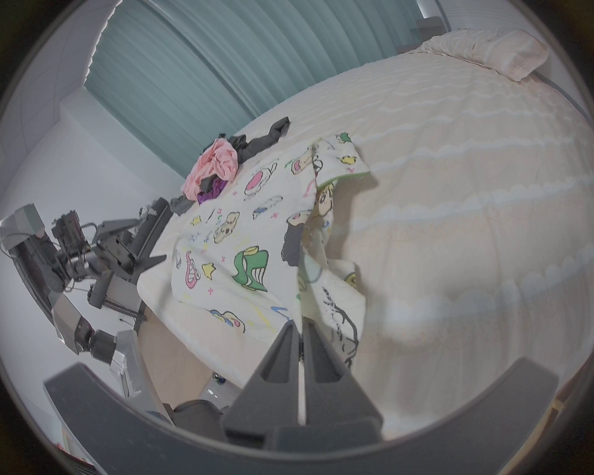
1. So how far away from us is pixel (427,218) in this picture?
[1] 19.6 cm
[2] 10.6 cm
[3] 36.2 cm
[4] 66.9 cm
2
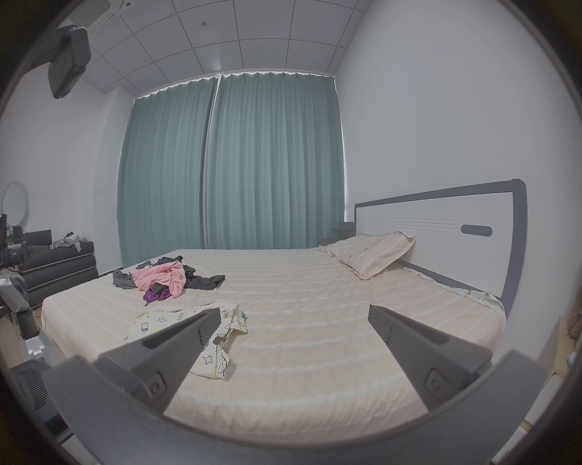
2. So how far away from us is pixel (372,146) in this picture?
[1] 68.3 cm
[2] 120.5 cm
2
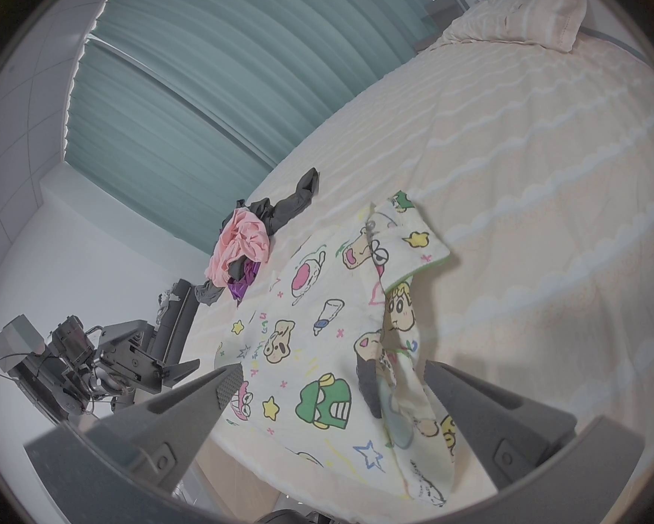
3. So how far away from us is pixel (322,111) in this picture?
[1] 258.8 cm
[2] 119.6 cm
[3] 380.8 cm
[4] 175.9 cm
2
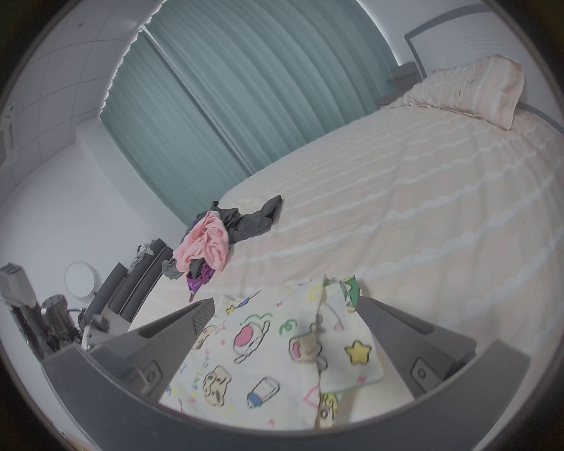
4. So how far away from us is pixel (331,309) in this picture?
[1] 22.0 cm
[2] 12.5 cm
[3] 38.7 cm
2
